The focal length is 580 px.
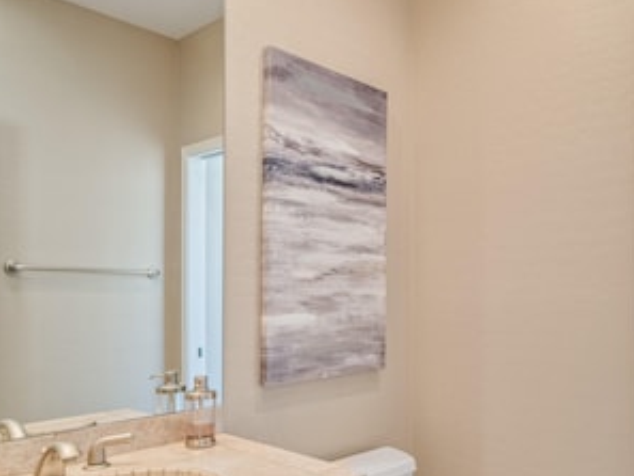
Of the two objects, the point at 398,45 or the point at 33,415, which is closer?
the point at 33,415

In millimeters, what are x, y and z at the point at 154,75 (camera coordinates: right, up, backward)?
(-409, 429, -1708)

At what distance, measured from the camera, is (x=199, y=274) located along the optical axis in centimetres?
171

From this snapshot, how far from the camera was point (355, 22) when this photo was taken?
2092mm

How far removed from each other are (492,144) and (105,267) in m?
1.25

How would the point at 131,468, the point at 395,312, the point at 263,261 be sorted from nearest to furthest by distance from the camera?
the point at 131,468, the point at 263,261, the point at 395,312

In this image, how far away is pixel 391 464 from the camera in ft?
5.98

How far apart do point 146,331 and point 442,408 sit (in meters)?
1.07

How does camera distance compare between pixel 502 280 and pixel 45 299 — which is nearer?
pixel 45 299

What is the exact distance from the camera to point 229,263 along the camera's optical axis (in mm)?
1730

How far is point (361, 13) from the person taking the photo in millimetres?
2115

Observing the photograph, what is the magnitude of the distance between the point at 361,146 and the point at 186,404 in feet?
3.26

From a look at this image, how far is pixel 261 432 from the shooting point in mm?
1767

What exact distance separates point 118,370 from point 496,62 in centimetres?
151

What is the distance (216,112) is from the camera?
1.74 m

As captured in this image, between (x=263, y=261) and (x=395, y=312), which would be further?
(x=395, y=312)

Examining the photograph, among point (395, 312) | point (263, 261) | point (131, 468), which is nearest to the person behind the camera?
point (131, 468)

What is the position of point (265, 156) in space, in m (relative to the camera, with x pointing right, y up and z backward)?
(-0.13, 0.23, -1.79)

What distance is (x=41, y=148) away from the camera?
153 cm

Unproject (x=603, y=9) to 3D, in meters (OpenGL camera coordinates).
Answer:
(0.88, 0.70, -1.67)

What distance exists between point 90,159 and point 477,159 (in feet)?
3.88

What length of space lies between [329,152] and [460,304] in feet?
2.30

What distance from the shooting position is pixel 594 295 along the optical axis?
1.64m
